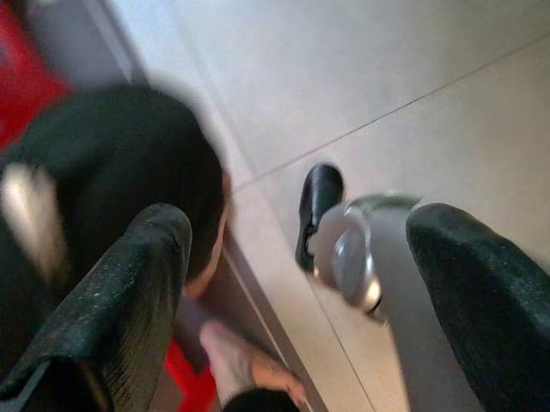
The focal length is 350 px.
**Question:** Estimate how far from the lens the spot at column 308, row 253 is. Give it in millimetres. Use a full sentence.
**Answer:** The spot at column 308, row 253 appears at a camera distance of 595 millimeters.

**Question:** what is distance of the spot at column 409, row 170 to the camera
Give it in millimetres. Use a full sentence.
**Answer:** As far as I can tell, the spot at column 409, row 170 is 620 millimeters from the camera.

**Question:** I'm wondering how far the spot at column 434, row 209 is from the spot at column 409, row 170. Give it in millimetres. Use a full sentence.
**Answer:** distance from the spot at column 409, row 170 to the spot at column 434, row 209 is roughly 560 millimeters

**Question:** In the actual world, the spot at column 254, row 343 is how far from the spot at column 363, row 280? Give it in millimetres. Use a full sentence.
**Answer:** The straight-line distance between the spot at column 254, row 343 and the spot at column 363, row 280 is 464 millimeters.

